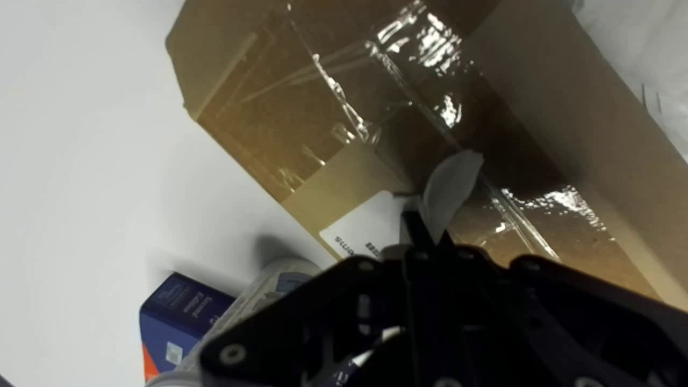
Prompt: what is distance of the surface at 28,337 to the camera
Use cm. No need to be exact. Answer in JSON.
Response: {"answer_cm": 47}

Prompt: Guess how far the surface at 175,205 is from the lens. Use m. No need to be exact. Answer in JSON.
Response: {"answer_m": 0.28}

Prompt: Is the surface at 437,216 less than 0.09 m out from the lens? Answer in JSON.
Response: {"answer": false}

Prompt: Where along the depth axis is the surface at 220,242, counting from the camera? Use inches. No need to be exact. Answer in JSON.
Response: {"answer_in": 11}

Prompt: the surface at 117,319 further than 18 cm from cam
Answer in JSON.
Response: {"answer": true}

